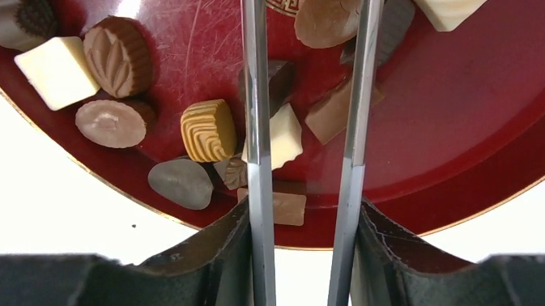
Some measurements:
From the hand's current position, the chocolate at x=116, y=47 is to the left.
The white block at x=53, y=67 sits 125 mm from the gripper's fingertips.
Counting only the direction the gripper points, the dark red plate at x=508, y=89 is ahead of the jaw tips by 49 mm.
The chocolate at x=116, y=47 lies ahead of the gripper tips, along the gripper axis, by 50 mm.
